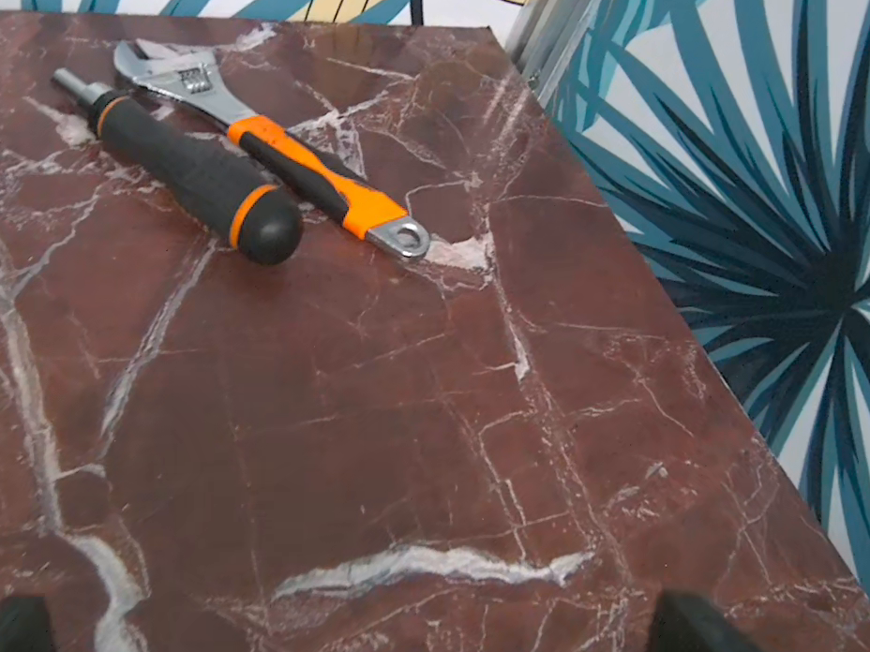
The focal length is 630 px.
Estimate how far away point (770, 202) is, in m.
0.360
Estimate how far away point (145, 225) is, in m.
0.304
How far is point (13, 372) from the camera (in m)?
0.247
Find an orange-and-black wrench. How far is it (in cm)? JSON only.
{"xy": [179, 73], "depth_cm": 35.6}
